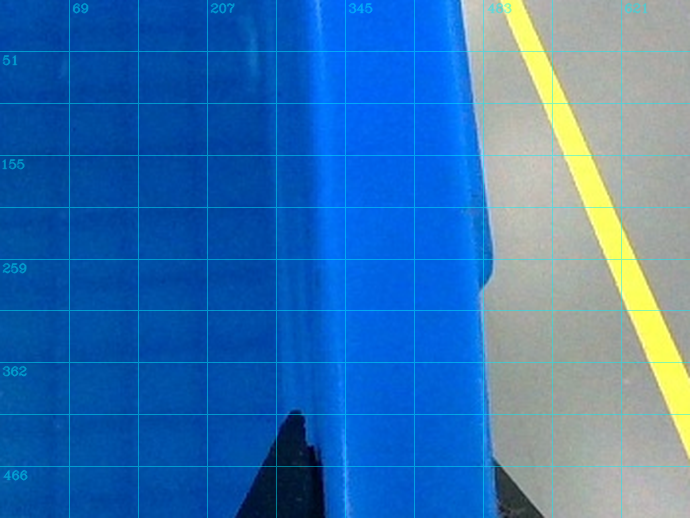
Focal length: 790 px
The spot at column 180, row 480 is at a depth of 223 millimeters.
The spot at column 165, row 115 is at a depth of 249 millimeters.
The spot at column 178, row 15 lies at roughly 257 millimeters from the camera.
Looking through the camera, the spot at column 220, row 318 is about 235 millimeters away.
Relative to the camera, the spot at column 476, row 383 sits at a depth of 76 millimeters.
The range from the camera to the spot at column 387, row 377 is 76 millimeters.
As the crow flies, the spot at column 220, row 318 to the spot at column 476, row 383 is 167 millimeters.
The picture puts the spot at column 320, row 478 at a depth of 79 millimeters.
